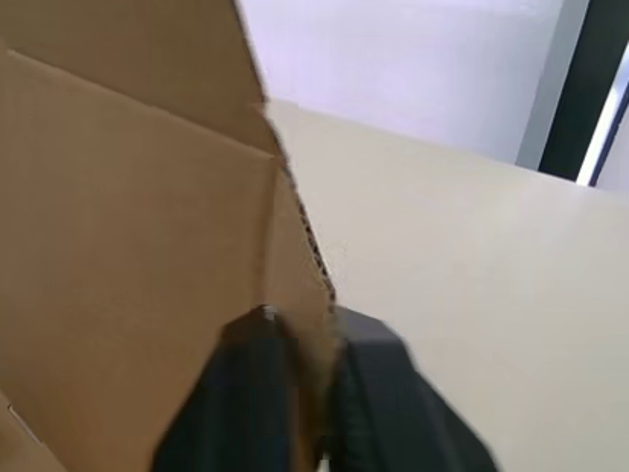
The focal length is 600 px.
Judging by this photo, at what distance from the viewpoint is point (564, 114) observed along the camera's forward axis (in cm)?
69.6

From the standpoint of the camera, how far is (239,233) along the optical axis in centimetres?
9.8

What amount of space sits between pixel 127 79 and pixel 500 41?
26.78 inches

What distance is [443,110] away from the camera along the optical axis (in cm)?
78.3

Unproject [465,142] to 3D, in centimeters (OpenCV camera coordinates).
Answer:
(19.0, -11.8, 78.7)

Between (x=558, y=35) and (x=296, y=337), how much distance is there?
2.189ft

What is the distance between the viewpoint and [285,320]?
0.310ft

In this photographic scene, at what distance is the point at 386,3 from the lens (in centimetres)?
75.7

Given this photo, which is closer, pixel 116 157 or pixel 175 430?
pixel 175 430

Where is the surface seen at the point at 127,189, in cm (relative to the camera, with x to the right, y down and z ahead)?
(-3.7, -0.9, 11.6)

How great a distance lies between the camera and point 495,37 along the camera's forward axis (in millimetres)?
706

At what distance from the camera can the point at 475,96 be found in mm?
752

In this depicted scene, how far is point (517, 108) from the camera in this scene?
2.395ft

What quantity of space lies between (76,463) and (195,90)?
194mm

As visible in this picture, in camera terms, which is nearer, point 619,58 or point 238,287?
point 238,287

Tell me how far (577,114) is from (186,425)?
0.708 m

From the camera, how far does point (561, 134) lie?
709 mm

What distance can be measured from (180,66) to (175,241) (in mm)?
36

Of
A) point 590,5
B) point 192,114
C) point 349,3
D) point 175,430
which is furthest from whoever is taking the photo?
point 349,3

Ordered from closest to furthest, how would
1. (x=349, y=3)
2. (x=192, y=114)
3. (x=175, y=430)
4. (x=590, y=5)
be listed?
(x=175, y=430)
(x=192, y=114)
(x=590, y=5)
(x=349, y=3)

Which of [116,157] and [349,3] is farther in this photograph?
[349,3]

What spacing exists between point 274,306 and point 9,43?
0.084 metres

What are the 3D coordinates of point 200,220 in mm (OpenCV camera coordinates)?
(-20, -3, 104)
